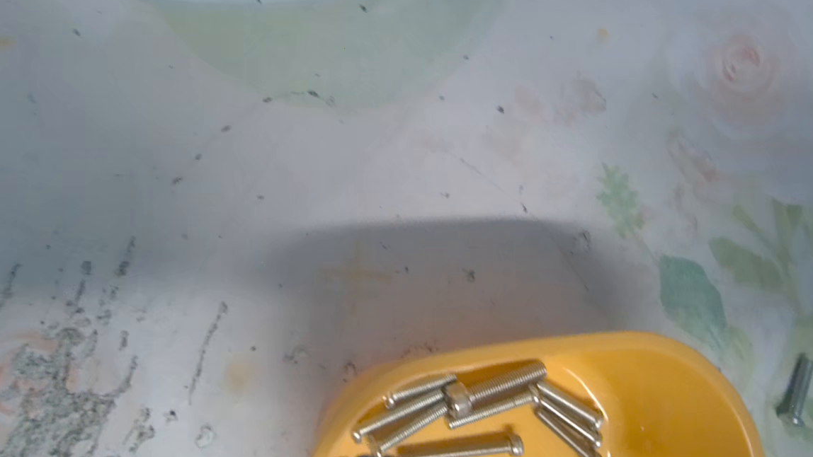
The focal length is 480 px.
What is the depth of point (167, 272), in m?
0.20
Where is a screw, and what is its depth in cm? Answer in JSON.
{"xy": [792, 405], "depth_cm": 24.1}
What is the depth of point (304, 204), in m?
0.21
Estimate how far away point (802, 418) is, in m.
0.25
